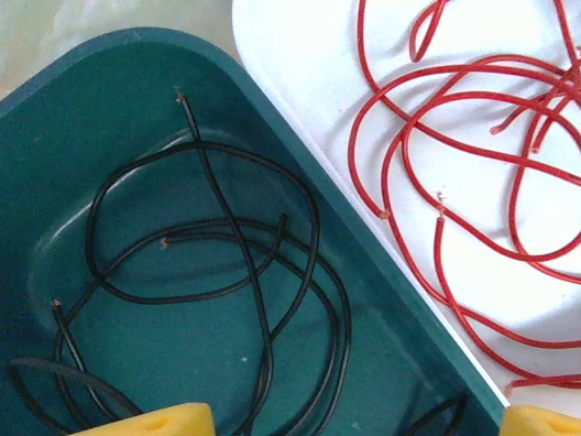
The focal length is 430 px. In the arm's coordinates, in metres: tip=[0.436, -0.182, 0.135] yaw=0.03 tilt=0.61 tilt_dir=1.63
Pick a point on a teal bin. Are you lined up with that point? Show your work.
Teal bin: pixel (100, 109)
Where the gripper would land if it went straight down: (363, 351)
Gap right in the image ≈ -0.107 m
Gap up in the image ≈ 0.100 m
Image right, in the arm's axes = (cos(yaw), sin(yaw)) = (cos(0.03), sin(0.03)) = (1.000, 0.030)
Image up, in the arm's axes = (-sin(yaw), cos(yaw)) = (-0.030, 1.000)
Move = gap right × image right + gap up × image up = -0.107 × (1.000, 0.030) + 0.100 × (-0.030, 1.000) = (-0.110, 0.097) m
Goal = tip + move = (0.436, -0.182) + (-0.110, 0.097) = (0.326, -0.085) m
Length of the move = √((-0.110)² + 0.097²) = 0.147 m
Lined up (within 0.02 m)? 0.147 ≥ 0.02, so no
